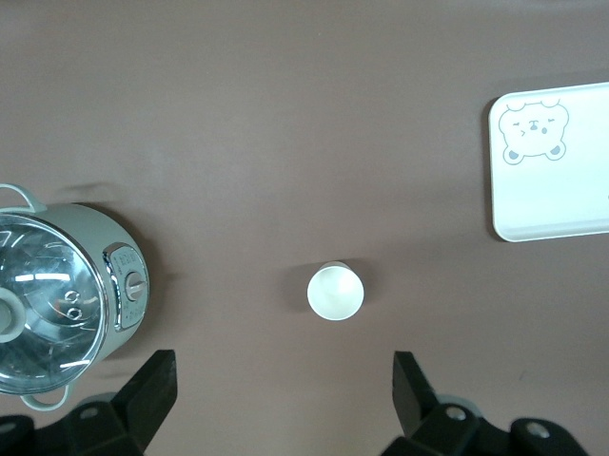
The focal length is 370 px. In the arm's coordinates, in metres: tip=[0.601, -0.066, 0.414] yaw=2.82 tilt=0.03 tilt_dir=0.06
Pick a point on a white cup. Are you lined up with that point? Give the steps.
White cup: pixel (335, 292)
Spot straight below the gripper: (309, 244)
Gap right in the image ≈ 0.038 m
Gap up in the image ≈ -0.063 m
Image right, in the arm's axes = (cos(yaw), sin(yaw)) = (cos(2.82), sin(2.82)) = (-0.949, 0.316)
Image up, in the arm's axes = (-sin(yaw), cos(yaw)) = (-0.316, -0.949)
Move = gap right * image right + gap up * image up = 0.038 * (-0.949, 0.316) + (-0.063) * (-0.316, -0.949) = (-0.016, 0.072) m
Goal = tip + move = (0.601, -0.066) + (-0.016, 0.072) = (0.585, 0.006) m
Distance to move = sqrt((-0.016)^2 + 0.072^2) = 0.074 m
Lined up (within 0.02 m)? 0.074 >= 0.02, so no
